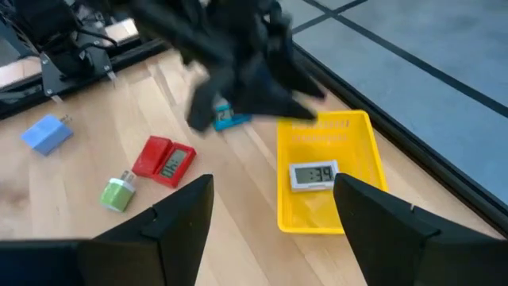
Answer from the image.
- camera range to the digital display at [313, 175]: 32.3cm
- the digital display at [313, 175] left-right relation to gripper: right
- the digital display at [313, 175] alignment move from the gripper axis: right by 6.4cm / down by 9.7cm
